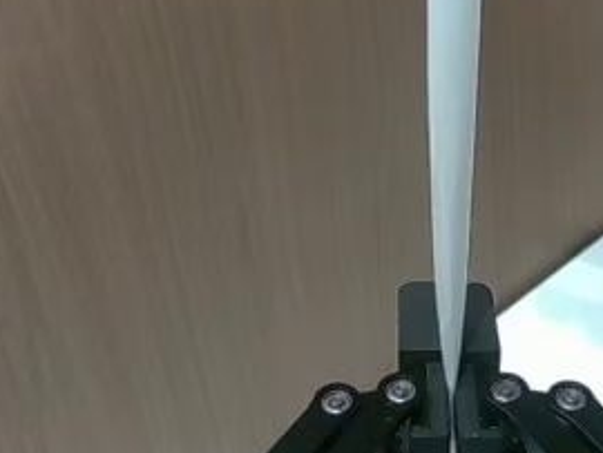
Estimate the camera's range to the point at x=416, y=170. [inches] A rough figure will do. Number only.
19
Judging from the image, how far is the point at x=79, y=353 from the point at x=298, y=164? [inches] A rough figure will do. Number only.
5
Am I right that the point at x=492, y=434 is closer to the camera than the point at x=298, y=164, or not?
Yes
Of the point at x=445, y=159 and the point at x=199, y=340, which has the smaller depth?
point at x=445, y=159
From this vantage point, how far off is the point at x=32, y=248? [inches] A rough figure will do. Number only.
14
